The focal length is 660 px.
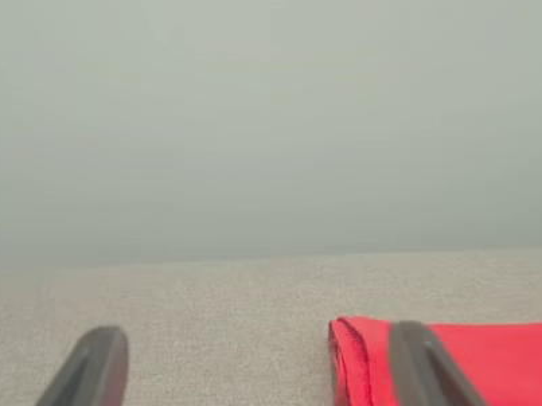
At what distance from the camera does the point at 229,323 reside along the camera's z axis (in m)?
0.40

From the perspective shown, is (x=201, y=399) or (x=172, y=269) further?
(x=172, y=269)

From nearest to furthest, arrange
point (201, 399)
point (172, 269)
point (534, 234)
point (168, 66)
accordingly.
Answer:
point (201, 399) → point (172, 269) → point (168, 66) → point (534, 234)

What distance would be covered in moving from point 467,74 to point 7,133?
0.52 m

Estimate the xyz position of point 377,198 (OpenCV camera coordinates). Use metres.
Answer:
(0.129, -0.004, 0.818)

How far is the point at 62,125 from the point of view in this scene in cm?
75.3

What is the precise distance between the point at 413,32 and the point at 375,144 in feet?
0.42

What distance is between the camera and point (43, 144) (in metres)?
0.76

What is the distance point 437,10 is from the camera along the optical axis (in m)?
0.74

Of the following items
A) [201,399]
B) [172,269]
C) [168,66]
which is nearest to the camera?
[201,399]

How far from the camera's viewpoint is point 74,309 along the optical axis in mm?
418

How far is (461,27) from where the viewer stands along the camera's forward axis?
2.461 feet

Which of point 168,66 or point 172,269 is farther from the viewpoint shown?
point 168,66

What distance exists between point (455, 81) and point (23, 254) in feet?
1.79

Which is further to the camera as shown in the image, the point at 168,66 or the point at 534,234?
the point at 534,234

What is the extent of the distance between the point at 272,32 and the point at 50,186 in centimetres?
30.6

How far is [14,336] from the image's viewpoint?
0.39m

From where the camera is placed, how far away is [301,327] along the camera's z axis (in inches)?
15.43

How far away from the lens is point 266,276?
1.513 ft

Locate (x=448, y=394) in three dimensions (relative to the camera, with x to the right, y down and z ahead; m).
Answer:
(0.024, 0.026, 0.088)

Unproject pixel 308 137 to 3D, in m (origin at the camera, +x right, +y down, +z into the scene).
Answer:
(0.043, -0.073, 0.783)

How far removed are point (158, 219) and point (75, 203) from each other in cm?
9.7

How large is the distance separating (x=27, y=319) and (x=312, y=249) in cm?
47.5
